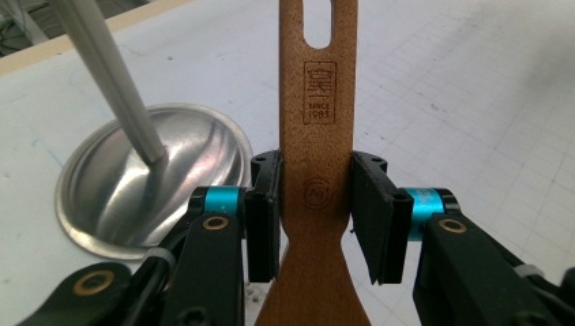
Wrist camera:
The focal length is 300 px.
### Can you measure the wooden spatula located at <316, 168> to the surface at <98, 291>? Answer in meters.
0.065

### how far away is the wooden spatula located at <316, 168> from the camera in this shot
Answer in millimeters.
96

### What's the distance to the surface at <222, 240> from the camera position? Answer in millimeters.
63

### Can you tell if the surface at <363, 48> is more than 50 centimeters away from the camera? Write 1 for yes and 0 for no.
0

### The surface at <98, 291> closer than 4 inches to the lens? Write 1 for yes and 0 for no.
1

